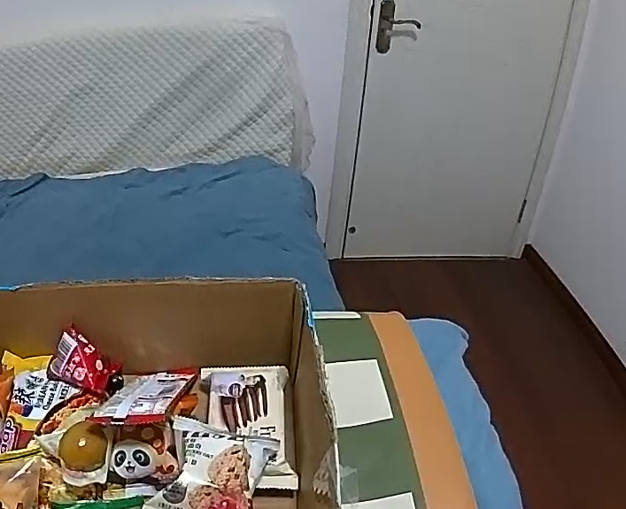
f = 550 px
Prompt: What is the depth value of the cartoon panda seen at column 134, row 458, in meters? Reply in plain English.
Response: Its depth is about 0.37 metres.

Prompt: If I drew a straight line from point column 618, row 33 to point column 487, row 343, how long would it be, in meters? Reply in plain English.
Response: Approximately 1.23 metres.

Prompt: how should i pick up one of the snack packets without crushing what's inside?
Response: gently, by the sealed edge

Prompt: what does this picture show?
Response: it shows a bedroom with an open cardboard box of wrapped snacks in front of a bed and a closed door.

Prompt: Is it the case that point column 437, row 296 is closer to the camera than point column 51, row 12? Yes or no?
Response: No.

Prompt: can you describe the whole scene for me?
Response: an open cardboard box full of colourful packaged snacks sits in the foreground, in front of a bed with blue bedding and a quilted pale headboard cover. behind it there's a closed white door with a metal handle, and the floor is dark brown. the walls are plain and pale.

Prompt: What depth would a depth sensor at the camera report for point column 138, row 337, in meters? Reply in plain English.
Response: About 0.46 metres from the camera.

